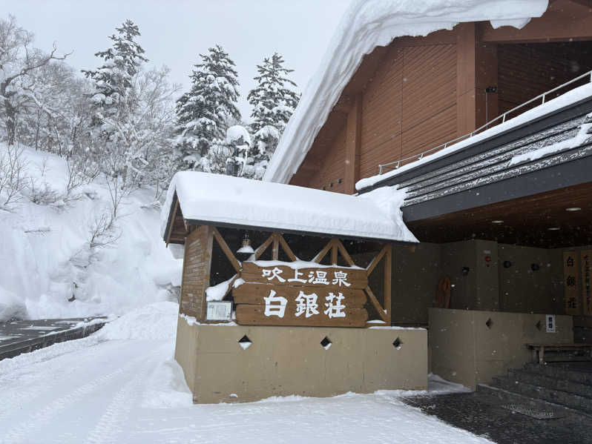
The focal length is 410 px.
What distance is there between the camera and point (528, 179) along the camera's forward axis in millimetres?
5488

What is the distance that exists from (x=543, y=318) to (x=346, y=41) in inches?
314

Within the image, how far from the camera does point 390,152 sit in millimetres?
10736

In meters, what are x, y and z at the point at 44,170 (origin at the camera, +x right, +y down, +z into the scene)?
(-14.17, -2.89, 23.11)

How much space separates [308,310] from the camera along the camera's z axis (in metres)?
7.03

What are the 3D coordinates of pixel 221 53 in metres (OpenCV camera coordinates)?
(-4.96, -11.22, 27.29)

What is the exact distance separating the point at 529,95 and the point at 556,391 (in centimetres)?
603

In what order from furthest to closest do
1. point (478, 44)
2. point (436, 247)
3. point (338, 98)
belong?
point (338, 98), point (436, 247), point (478, 44)

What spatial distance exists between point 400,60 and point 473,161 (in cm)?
544

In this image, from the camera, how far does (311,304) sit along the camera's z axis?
7065 millimetres

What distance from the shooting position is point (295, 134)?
13589mm

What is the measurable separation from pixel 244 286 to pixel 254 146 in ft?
66.8

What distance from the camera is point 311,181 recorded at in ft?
53.1

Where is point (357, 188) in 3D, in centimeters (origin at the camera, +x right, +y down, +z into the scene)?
(147, -79, 968)

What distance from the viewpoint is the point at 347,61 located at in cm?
1114

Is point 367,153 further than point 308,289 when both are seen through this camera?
Yes

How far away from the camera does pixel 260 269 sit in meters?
6.87

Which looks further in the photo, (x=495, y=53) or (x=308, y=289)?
(x=495, y=53)

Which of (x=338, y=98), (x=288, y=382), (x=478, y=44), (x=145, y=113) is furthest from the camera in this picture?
(x=145, y=113)

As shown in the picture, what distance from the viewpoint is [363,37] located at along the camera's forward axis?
413 inches

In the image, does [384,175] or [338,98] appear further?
[338,98]

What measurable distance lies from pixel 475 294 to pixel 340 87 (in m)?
6.72

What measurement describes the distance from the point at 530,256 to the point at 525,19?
563 centimetres
